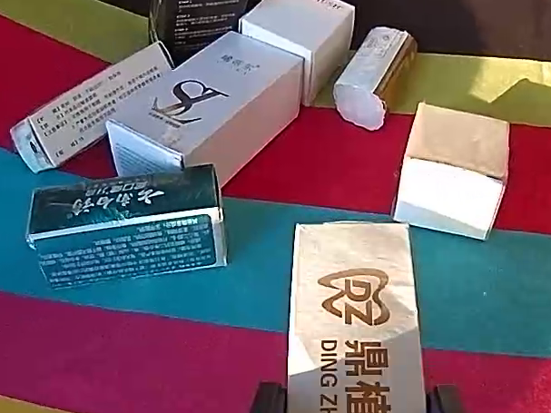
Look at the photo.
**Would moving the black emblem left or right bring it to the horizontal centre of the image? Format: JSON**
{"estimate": "right"}

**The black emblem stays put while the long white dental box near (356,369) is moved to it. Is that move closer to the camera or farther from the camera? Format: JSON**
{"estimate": "farther"}

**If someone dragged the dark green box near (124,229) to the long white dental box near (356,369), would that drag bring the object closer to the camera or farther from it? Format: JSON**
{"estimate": "closer"}

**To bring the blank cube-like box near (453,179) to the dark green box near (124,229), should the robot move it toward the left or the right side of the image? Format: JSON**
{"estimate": "left"}

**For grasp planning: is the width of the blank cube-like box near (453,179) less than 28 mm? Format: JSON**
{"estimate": false}

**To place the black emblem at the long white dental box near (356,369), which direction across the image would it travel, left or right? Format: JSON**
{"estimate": "right"}

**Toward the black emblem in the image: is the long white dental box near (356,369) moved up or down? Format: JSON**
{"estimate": "up"}

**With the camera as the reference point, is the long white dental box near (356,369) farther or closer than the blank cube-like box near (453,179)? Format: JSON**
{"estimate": "closer"}

